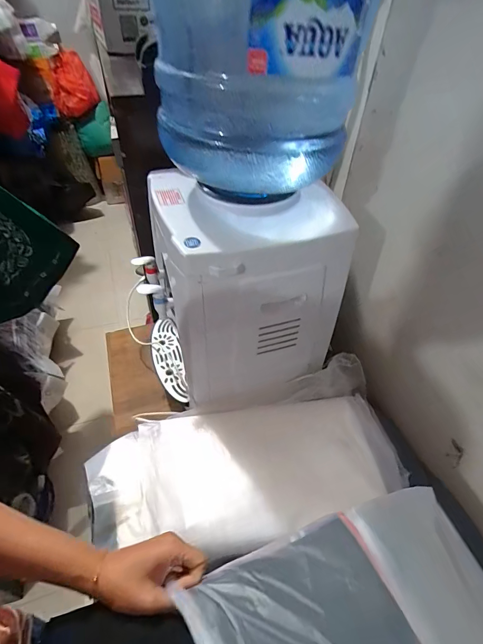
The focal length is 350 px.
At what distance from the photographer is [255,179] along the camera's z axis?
46.3 cm

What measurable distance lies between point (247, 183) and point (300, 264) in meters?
0.14

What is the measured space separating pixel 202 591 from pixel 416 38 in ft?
2.45

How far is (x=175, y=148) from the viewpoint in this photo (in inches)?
18.78

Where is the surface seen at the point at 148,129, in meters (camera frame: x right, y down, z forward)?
(-0.180, -0.374, 0.678)

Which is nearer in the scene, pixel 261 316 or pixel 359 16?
pixel 359 16

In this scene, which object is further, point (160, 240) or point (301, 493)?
point (160, 240)

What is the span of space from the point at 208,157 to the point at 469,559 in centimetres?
60.6

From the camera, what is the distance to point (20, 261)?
1091 millimetres

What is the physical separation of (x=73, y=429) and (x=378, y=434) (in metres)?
1.39

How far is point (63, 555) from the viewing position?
1.130 feet

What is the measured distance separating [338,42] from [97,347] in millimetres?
1999

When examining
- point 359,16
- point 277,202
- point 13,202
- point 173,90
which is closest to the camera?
point 359,16

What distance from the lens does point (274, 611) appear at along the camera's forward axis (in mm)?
320

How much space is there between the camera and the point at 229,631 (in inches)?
12.01

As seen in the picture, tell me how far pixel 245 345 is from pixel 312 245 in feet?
0.64

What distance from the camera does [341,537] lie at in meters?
0.40

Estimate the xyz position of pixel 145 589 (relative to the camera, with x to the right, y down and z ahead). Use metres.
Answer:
(-0.093, 0.261, 0.341)

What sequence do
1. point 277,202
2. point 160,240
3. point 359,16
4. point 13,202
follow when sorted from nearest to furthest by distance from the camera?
point 359,16 → point 277,202 → point 160,240 → point 13,202

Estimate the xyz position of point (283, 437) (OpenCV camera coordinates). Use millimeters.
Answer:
(76, 208, 628)

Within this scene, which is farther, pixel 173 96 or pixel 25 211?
pixel 25 211

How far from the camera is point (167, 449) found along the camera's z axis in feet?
1.97

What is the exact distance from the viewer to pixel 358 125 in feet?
2.14
